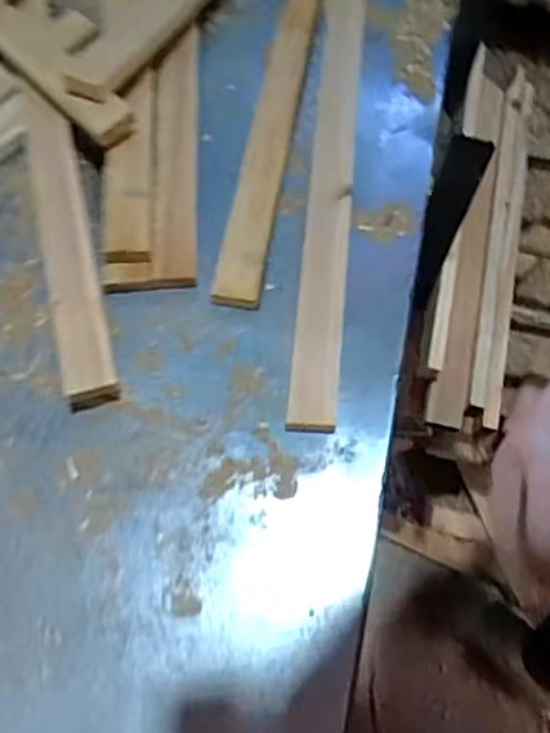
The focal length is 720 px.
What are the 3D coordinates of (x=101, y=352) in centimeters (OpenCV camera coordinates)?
(-14.1, -1.2, 59.5)

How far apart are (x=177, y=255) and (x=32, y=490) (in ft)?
0.757

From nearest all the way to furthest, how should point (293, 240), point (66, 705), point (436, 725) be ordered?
point (66, 705) → point (293, 240) → point (436, 725)

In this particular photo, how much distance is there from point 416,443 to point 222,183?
0.570 meters

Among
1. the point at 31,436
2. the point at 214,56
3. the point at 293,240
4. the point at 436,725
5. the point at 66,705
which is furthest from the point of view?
the point at 436,725

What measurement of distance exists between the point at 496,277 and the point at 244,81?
1.228ft

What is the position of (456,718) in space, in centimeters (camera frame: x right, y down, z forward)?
(29.6, 56.9, 119.9)

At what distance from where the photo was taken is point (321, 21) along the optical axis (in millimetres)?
772

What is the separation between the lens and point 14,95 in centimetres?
71.3

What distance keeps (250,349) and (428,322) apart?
0.292 metres

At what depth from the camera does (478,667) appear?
120.8 cm

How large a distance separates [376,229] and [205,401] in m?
0.227

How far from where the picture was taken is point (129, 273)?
2.074ft

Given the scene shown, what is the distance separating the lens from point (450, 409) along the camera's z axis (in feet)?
2.638

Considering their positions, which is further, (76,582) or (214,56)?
(214,56)

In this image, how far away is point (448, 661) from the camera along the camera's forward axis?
120.9 cm

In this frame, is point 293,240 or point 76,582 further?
point 293,240

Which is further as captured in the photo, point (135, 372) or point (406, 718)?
point (406, 718)

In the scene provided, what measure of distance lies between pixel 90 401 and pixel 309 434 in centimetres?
17.9

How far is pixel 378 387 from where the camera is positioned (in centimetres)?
60.5

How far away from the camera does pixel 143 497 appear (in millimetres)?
577

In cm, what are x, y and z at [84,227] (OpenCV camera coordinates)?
(-17.8, -13.1, 67.7)

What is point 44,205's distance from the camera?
0.691 m
